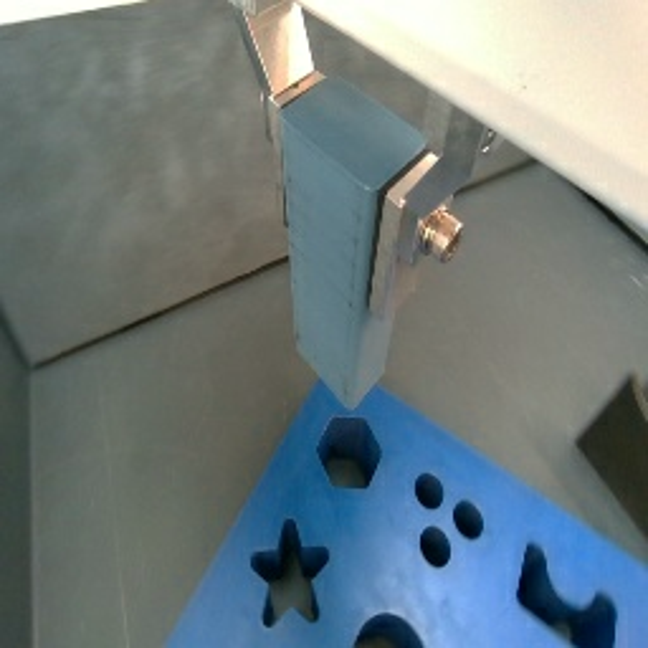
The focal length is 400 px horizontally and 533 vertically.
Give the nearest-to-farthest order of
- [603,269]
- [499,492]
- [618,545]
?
[499,492] → [618,545] → [603,269]

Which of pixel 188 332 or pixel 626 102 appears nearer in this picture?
pixel 626 102

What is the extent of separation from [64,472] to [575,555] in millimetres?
363

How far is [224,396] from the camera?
34.8 centimetres

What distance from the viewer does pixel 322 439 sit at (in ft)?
0.914

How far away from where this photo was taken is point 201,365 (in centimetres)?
36.3

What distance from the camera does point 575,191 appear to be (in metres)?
0.510

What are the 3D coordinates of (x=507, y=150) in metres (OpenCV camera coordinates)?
(0.251, -0.173, 0.516)

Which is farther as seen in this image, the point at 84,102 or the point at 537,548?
the point at 84,102

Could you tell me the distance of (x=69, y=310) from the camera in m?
0.358

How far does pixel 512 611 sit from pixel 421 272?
265 mm

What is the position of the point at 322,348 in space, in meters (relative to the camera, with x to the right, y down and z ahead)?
(0.003, 0.007, 0.173)

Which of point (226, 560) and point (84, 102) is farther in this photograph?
point (84, 102)

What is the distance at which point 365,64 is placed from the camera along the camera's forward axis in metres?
0.435

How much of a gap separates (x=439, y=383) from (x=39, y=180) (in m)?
0.377

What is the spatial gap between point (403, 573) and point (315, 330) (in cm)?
13.3

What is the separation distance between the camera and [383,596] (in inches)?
8.86

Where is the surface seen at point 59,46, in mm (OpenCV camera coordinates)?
(-221, -181, 338)

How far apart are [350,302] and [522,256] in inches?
14.96

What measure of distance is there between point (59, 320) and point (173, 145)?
160 millimetres

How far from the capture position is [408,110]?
45.8cm

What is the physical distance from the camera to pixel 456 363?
370mm

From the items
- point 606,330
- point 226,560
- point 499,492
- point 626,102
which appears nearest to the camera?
point 626,102
